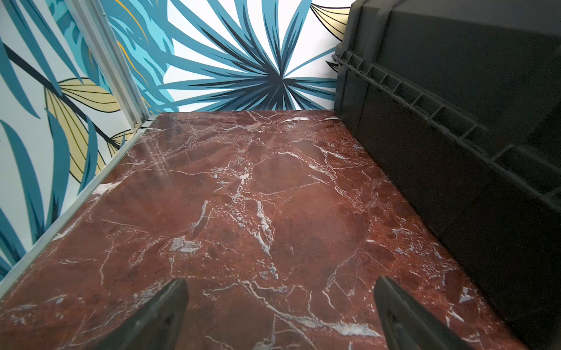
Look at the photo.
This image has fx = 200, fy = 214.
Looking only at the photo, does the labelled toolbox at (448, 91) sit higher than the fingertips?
yes

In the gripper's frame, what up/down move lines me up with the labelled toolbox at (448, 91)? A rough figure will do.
up: 7 cm

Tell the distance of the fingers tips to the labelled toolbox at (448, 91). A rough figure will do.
20 cm

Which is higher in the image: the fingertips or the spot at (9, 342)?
the fingertips

